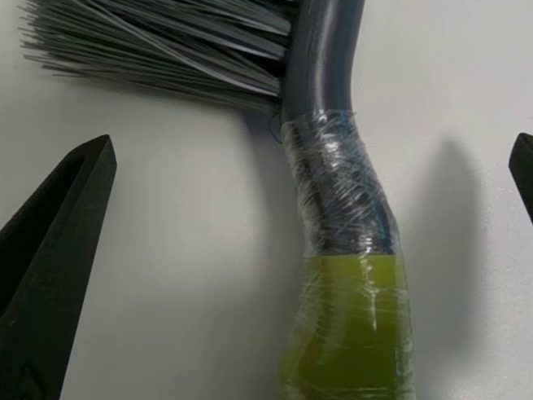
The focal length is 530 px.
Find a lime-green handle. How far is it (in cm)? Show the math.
Position in the image: (347, 368)
Edges: (284, 356), (411, 350)
Apparent size = sqrt((411 - 284)**2 + (356 - 350)**2) = 127 px
Real size ~ 2.5 cm
Distance from the camera = focal length * real size / apparent size = 530 * 2.5 / 127 = 10.4 cm
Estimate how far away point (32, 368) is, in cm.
7.4
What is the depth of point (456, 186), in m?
0.14
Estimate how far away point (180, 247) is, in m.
0.13
